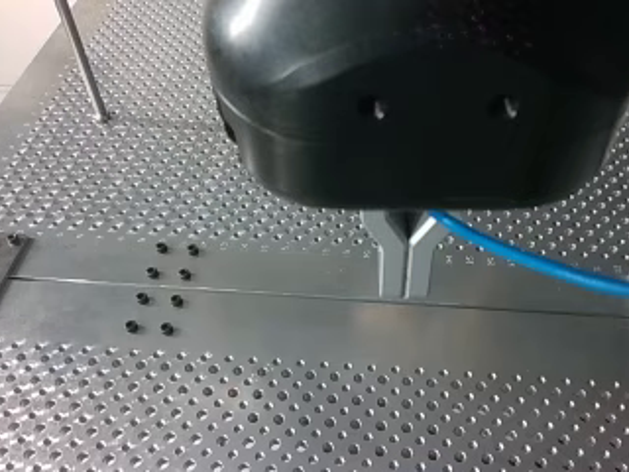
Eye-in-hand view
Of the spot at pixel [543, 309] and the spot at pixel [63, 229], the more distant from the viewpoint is the spot at pixel [63, 229].
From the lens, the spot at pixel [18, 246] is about 59.3 cm away.
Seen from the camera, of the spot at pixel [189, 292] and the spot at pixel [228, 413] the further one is the spot at pixel [189, 292].
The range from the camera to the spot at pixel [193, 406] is 47.7 cm.
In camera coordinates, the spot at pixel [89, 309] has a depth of 54.4 cm.
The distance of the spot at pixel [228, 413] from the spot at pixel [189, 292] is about 12.8 cm.
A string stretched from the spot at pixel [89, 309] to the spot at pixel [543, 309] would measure 40.4 cm.
